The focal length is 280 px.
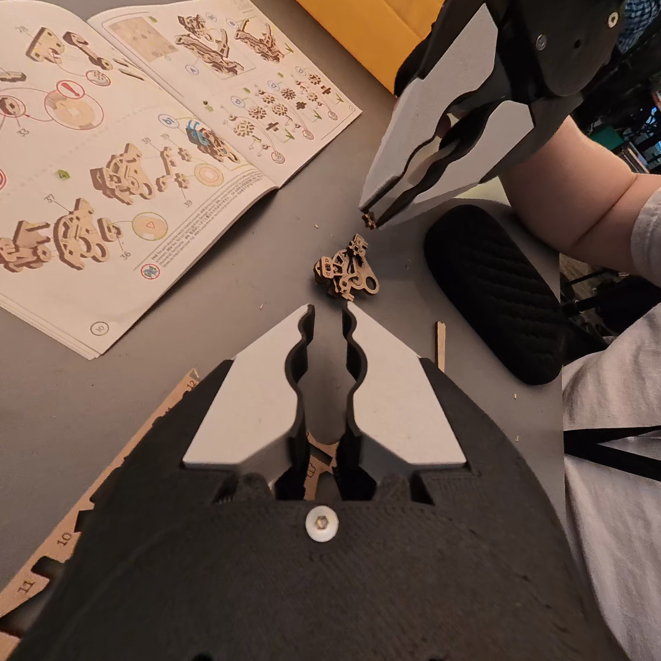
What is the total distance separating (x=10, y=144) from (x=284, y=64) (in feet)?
0.706

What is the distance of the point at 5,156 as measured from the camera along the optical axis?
12.0 cm

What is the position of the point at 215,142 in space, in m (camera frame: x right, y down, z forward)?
(-0.070, -0.114, 0.169)

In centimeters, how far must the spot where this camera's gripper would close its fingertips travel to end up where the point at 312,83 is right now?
23.0

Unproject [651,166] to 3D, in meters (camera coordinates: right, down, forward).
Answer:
(3.771, -1.921, 3.254)

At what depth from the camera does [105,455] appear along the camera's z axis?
111mm

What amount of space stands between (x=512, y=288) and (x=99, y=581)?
314 mm

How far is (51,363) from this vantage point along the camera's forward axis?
0.112 m

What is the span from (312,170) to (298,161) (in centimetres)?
1.3

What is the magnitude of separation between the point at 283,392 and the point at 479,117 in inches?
7.30

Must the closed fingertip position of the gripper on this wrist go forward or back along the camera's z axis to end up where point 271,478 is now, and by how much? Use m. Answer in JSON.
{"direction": "back", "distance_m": 0.080}

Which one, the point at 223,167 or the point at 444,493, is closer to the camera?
the point at 444,493

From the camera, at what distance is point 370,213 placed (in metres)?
0.167

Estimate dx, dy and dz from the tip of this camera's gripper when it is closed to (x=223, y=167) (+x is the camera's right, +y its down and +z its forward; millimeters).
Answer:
(-62, -81, 9)

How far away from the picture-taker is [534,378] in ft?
0.818

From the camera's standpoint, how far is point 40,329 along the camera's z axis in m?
0.114

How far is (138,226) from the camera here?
136 mm

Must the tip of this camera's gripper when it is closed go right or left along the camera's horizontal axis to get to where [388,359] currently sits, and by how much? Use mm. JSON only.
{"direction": "right", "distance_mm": 21}

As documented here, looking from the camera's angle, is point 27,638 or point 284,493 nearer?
point 27,638

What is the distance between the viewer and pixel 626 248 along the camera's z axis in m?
0.306

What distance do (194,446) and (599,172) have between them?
0.434 m

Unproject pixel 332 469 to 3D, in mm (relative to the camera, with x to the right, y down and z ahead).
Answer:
(1, 75, 150)

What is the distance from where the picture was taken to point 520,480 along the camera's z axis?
0.198ft

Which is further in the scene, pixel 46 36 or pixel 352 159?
pixel 352 159

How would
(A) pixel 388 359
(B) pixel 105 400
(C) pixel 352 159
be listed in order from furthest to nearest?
1. (C) pixel 352 159
2. (B) pixel 105 400
3. (A) pixel 388 359

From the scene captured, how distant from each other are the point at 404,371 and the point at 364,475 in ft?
0.309

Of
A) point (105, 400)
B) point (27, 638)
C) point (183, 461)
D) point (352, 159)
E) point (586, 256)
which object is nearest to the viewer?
point (27, 638)
